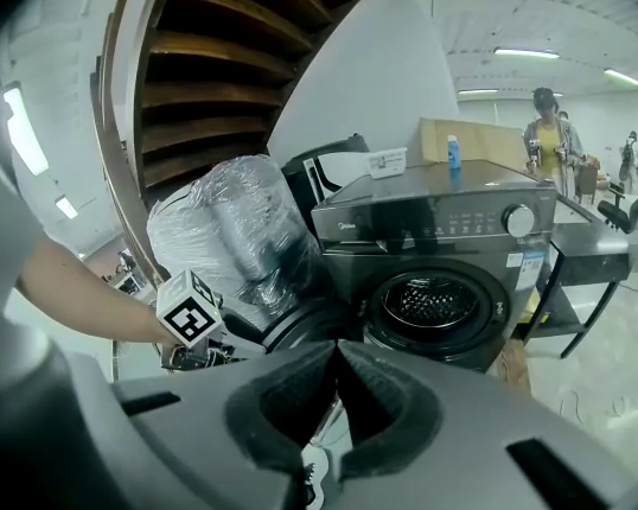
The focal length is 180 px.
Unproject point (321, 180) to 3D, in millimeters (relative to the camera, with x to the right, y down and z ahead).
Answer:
(14, -477, 1099)

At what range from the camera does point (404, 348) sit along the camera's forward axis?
59.8 centimetres

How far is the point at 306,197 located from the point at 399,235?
93.8 cm

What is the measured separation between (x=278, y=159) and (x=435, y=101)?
1519 mm

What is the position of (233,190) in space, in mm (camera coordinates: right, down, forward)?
(-285, -211, 547)

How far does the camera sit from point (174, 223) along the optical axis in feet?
1.744

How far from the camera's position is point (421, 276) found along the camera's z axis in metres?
0.408

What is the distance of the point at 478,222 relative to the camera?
0.274 metres

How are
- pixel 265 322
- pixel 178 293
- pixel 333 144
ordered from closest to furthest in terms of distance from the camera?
pixel 178 293
pixel 265 322
pixel 333 144

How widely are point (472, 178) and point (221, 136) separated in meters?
1.585

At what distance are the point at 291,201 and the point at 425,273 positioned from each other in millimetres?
626

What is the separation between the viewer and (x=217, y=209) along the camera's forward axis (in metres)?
0.522

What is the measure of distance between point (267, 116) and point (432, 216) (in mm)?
1800

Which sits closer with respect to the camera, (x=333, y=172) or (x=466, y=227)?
(x=466, y=227)

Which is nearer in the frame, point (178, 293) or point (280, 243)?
point (178, 293)

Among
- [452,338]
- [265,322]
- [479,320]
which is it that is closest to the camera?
[479,320]

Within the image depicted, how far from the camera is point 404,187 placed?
1.322ft

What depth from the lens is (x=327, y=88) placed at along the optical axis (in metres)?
1.134

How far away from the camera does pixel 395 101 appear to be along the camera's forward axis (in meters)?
1.032

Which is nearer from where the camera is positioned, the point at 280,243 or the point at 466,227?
the point at 466,227

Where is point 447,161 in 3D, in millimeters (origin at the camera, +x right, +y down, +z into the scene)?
(567, -423, 626)

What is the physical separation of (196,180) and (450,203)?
0.688 meters

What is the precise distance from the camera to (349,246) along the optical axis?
0.464m
